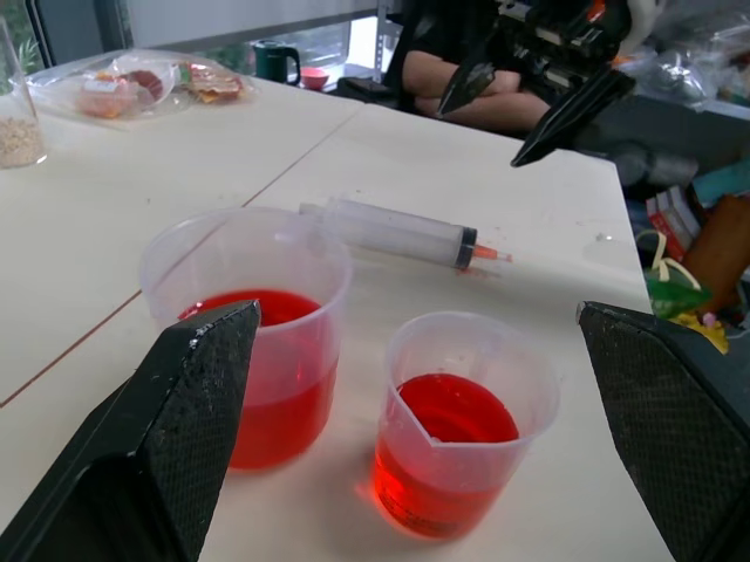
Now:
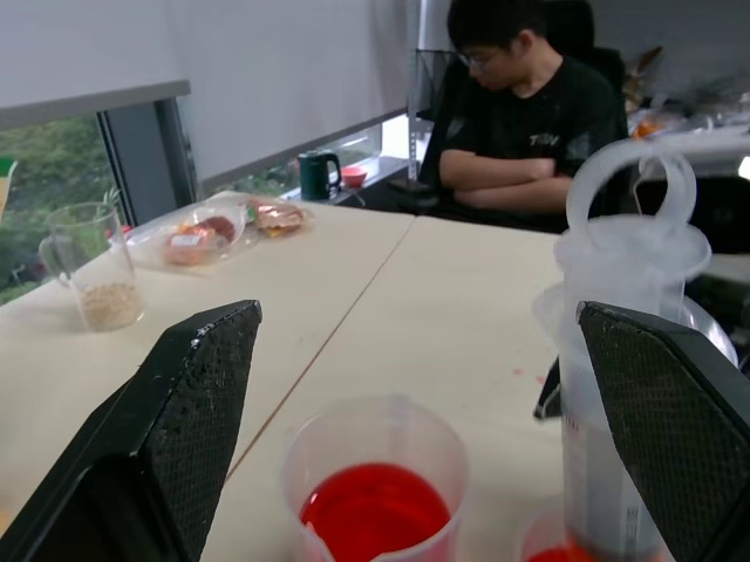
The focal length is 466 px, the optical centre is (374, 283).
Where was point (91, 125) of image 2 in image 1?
out of view
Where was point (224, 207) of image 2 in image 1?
[150, 58]
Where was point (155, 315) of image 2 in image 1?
[61, 163]
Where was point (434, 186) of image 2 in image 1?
[395, 90]
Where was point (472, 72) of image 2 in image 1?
out of view
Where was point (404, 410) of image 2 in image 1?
[301, 228]
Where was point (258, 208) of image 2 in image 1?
[191, 67]
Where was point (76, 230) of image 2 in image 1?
out of view
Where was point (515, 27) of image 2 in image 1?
out of view
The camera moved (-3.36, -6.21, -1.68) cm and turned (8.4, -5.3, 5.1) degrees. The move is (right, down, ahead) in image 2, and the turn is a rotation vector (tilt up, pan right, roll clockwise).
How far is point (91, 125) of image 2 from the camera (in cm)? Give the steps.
Same point in image 1: out of view, so can't triangulate
Depth ≈ 101.1 cm
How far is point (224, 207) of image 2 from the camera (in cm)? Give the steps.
Same point in image 1: (150, 58)
Lens distortion: small
With the camera's turn undone = (150, 58) rotated by (-8.4, 5.3, -5.1) degrees = (197, 161)
Shift in y = 161 − 207 = -46 px
Pixels from centre = 161 − 283 = -122 px
Depth = (focal length × move down − pixels from centre × move ahead) ÷ shift = (466 × (-6.21) − (-122) × (-1.68)) ÷ (-46) = (-2893.86 − 204.96) ÷ (-46) = -3098.82 ÷ (-46) = 67.4 cm
